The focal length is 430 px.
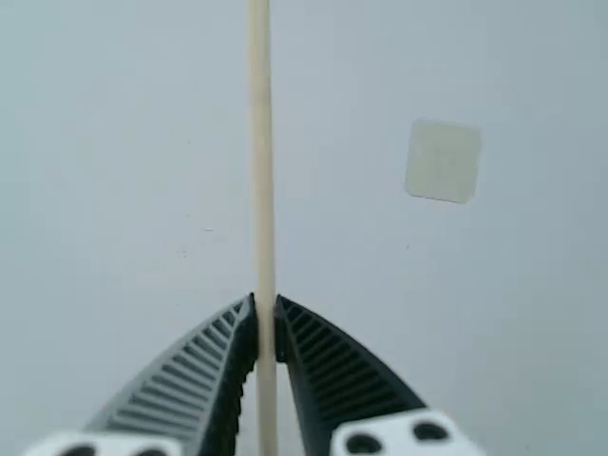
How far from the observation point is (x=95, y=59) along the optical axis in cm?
30.7

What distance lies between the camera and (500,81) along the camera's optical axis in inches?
13.72

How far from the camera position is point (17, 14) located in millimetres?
302

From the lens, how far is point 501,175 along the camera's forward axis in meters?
0.36

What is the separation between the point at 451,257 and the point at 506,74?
0.15m

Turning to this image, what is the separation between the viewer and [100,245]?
1.084 feet

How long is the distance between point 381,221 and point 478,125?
0.365 ft

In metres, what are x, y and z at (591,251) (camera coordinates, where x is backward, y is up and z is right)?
(-0.378, -0.017, 0.253)

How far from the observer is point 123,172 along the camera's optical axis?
32.0 cm

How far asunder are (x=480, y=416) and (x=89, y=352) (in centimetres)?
33.6

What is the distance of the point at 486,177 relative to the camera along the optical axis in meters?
0.36

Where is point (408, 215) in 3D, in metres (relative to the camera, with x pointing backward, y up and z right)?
(-0.352, 0.014, 0.086)

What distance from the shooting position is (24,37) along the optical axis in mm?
304

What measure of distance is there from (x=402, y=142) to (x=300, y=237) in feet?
0.37

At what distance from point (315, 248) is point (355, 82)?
0.13 metres

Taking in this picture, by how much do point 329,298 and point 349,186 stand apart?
0.09 metres

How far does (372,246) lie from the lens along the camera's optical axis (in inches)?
13.91

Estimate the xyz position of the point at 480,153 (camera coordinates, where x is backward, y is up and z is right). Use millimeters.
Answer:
(-355, 64, 146)
